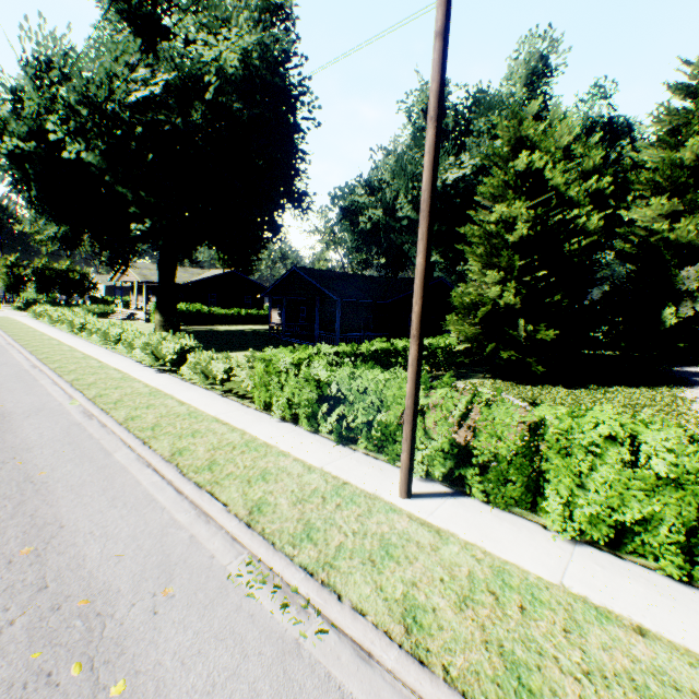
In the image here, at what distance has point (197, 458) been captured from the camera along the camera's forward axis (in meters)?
6.77

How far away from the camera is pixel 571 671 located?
3098 millimetres

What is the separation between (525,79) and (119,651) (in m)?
40.1

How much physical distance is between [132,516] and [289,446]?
3132 mm

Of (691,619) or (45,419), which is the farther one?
(45,419)

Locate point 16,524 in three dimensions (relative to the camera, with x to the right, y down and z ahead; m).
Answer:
(-4.52, 2.38, 4.75)

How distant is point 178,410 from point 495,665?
8.83m

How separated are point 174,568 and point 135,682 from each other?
4.22 ft

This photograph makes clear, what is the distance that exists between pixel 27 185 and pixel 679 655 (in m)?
28.7

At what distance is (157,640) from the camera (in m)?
3.28

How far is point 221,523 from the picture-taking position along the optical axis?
4988 millimetres

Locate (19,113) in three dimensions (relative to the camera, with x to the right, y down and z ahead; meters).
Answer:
(-18.11, -12.96, 19.16)

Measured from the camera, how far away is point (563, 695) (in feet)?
9.51

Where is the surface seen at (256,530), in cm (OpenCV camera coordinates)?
(-127, 246, 475)

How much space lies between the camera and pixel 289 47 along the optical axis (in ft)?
54.7

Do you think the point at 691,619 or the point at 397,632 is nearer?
the point at 397,632

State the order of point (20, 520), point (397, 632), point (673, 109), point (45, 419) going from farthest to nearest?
point (673, 109) > point (45, 419) > point (20, 520) > point (397, 632)

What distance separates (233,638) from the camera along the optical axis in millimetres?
3344

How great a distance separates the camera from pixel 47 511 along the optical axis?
5.07m

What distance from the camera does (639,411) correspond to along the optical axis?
40.6 feet

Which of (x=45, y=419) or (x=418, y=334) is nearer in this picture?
(x=418, y=334)

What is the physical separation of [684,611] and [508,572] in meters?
1.79

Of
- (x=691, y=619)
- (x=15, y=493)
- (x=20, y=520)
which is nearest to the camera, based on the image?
(x=691, y=619)
